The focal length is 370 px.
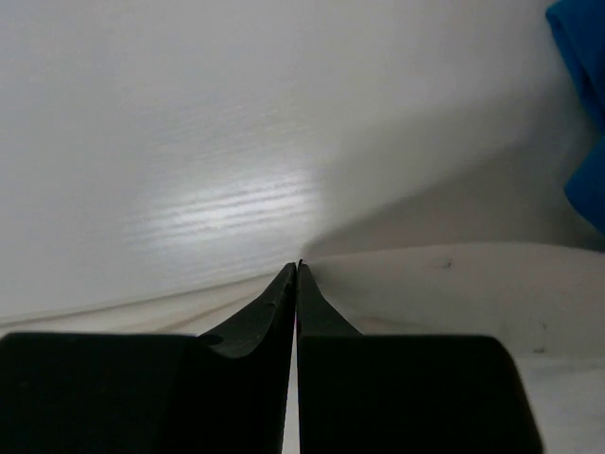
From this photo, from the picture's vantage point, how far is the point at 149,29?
145mm

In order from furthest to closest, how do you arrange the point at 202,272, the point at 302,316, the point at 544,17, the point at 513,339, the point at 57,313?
the point at 57,313 → the point at 202,272 → the point at 513,339 → the point at 544,17 → the point at 302,316

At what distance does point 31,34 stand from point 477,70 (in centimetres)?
17.9

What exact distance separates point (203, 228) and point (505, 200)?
12.1cm

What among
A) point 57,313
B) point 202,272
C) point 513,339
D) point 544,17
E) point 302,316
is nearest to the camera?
point 302,316

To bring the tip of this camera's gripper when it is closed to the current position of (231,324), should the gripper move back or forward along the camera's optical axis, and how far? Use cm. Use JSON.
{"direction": "back", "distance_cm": 6.3}

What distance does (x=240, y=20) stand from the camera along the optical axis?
0.453 feet

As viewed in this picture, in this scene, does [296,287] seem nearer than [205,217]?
Yes

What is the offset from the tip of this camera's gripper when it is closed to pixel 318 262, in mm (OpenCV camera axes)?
(9, -3, 5)

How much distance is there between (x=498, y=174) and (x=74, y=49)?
0.579 feet

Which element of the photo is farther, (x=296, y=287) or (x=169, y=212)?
(x=169, y=212)

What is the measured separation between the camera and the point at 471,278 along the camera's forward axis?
142mm

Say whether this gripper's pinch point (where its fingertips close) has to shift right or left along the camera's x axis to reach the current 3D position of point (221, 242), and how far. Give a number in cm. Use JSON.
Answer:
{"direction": "left", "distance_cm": 3.3}

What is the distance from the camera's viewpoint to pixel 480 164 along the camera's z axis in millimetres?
134

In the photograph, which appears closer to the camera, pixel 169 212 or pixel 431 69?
pixel 431 69

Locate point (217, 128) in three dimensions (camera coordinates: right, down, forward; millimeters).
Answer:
(-38, -39, 149)

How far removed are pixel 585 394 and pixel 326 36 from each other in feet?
0.564

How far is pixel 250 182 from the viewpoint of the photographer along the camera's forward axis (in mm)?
152

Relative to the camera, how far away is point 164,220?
16.3 cm

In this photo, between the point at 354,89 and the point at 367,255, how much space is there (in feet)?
0.210

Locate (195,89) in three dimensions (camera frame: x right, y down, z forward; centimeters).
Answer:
(-4.6, -5.4, 14.7)

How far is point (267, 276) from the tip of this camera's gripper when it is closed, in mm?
18

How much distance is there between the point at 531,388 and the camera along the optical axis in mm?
150

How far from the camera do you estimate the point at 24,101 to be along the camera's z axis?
16.2 centimetres

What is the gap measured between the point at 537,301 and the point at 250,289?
114mm

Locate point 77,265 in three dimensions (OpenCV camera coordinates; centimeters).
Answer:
(-11.3, 2.0, 17.8)

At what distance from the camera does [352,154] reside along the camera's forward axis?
0.142 metres
